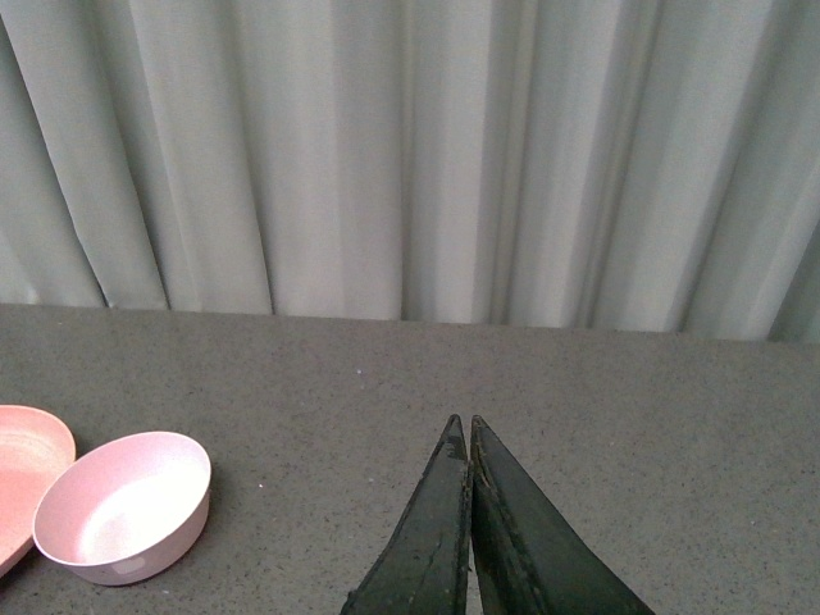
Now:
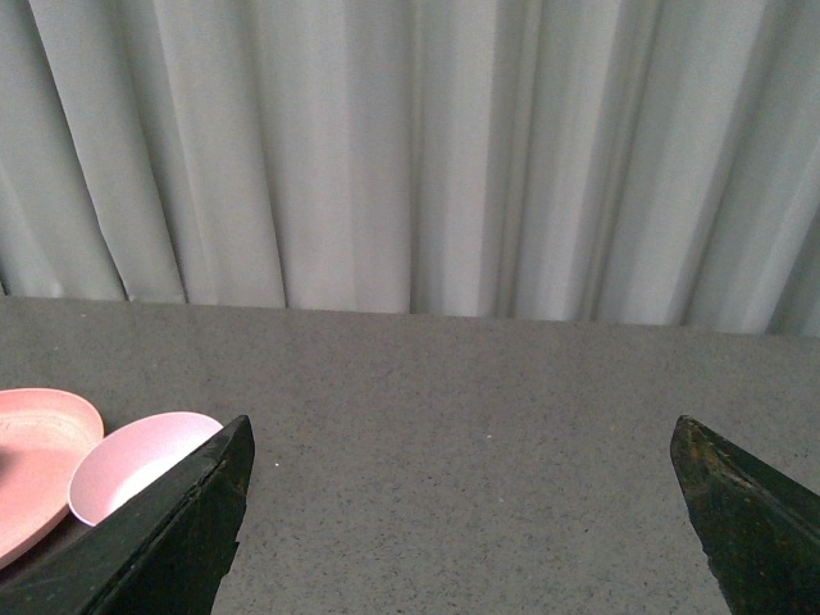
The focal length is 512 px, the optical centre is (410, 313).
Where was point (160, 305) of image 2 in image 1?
[141, 312]
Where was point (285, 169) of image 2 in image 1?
[270, 171]
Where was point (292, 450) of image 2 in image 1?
[277, 469]
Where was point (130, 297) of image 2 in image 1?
[109, 304]
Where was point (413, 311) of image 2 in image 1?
[404, 318]
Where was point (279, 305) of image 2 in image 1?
[266, 312]
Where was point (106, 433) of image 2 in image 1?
[79, 454]
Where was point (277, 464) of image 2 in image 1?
[261, 485]
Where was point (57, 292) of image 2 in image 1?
[32, 299]
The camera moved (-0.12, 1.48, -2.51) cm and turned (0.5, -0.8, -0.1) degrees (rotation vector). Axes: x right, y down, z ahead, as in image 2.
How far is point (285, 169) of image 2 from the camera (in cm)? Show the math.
In image 1: (270, 171)
Lens distortion: small
With the camera's turn undone = (270, 171) rotated by (-0.5, 0.8, 0.1) degrees = (278, 176)
Disparity in x = 278 − 285 = -7 px, too small to triangulate
Depth ≈ 63.4 cm
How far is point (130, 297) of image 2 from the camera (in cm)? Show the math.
In image 1: (109, 304)
Lens distortion: small
With the camera's turn undone = (109, 304) rotated by (-0.5, 0.8, 0.1) degrees = (119, 308)
Disparity in x = 119 − 130 = -11 px
Pixels from centre = 119 − 410 = -291 px
Depth = (focal length × move right − pixels from centre × move ahead) ÷ disparity = (512 × (-0.12) − (-291) × (-2.51)) ÷ (-11) = (-61.44 − 730.41) ÷ (-11) = -791.85 ÷ (-11) = 72.0 cm
